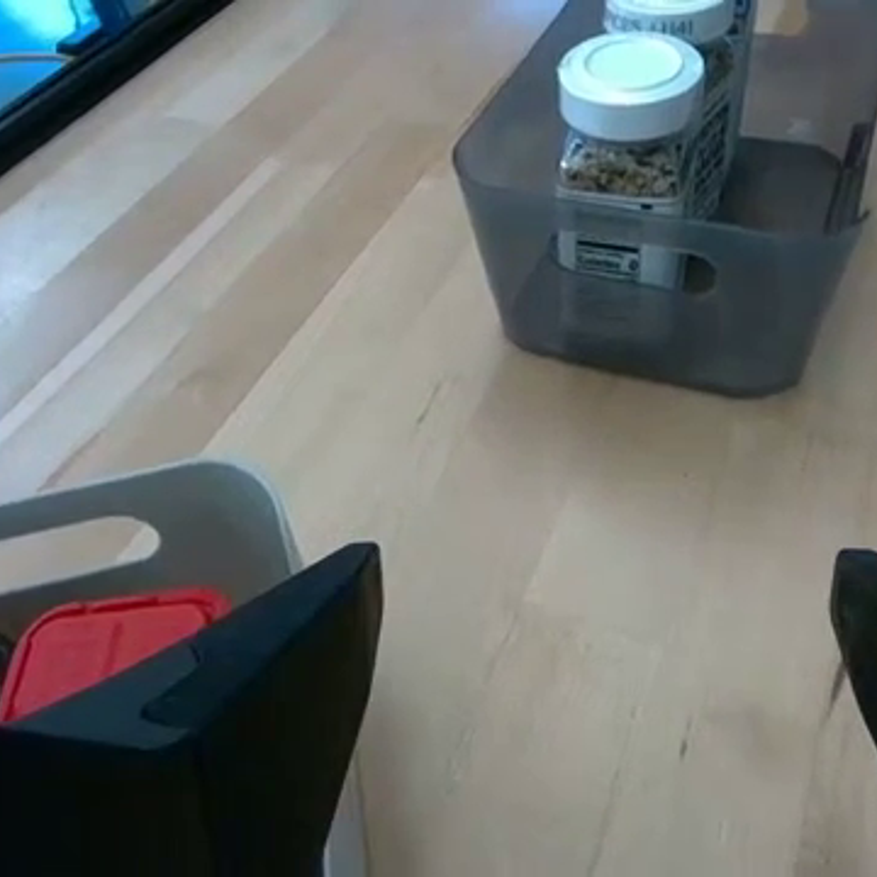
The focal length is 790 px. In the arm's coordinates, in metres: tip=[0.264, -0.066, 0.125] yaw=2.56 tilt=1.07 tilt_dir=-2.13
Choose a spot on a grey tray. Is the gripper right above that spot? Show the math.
Grey tray: pixel (668, 344)
Going straight down, the gripper lands at: (578, 848)
Gap right in the picture ≈ 0.040 m
Gap up in the picture ≈ 0.160 m
Picture right, in the arm's axes = (cos(yaw), sin(yaw)) = (cos(2.56), sin(2.56)) = (-0.836, 0.549)
Picture up, in the arm's axes = (-sin(yaw), cos(yaw)) = (-0.549, -0.836)
Move = gap right × picture right + gap up × picture up = 0.040 × (-0.836, 0.549) + 0.160 × (-0.549, -0.836) = (-0.121, -0.112) m
Target = tip + move = (0.264, -0.066) + (-0.121, -0.112) = (0.143, -0.178) m
Length of the move = √((-0.121)² + (-0.112)²) = 0.165 m
Lined up (within 0.02 m)? 0.165 ≥ 0.02, so no
